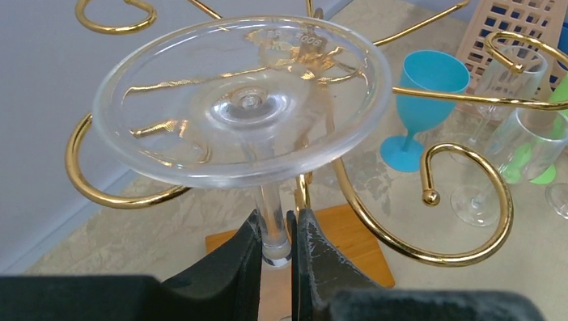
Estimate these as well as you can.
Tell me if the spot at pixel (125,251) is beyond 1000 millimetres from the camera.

No

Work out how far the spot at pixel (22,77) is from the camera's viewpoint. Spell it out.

Three hundred seventy-seven millimetres

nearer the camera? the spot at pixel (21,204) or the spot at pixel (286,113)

The spot at pixel (286,113)

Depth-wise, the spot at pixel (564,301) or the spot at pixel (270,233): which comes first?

The spot at pixel (270,233)

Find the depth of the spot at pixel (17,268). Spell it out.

Four hundred fifty-two millimetres

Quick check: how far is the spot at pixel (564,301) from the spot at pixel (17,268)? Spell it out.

Six hundred eighty-one millimetres

